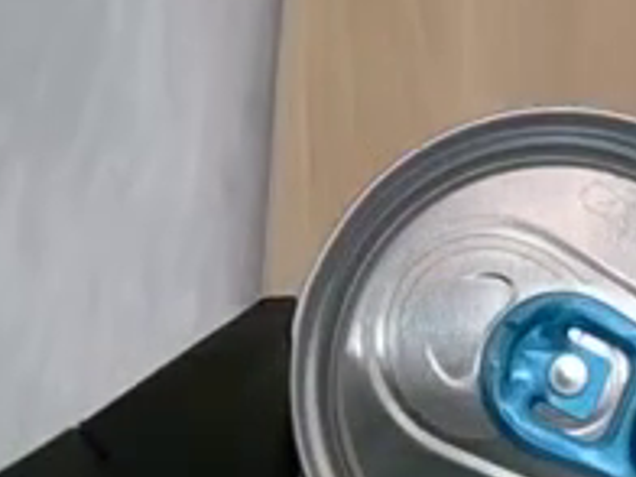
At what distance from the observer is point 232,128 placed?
320 mm

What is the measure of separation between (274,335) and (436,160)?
22 millimetres

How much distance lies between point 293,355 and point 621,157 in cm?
3.6

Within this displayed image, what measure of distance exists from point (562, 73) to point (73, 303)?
0.486 ft

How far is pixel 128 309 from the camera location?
0.300 metres

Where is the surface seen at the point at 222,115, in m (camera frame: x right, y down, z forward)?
(-0.027, -0.038, 0.321)

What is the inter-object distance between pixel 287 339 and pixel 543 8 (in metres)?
0.216

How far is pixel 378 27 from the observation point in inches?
11.06

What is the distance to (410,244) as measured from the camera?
0.098m

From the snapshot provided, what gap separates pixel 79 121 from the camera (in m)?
0.316

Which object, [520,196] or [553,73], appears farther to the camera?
[553,73]

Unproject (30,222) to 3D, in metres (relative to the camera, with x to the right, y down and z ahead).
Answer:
(-0.078, -0.005, 0.305)

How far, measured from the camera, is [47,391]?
0.291 m

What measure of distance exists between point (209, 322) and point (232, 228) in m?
0.028

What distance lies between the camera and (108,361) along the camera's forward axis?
0.295m

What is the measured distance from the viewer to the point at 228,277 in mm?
305

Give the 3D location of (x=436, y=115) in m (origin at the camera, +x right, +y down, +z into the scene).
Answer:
(0.032, -0.033, 0.274)

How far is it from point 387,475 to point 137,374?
0.209m

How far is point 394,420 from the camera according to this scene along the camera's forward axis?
0.094m
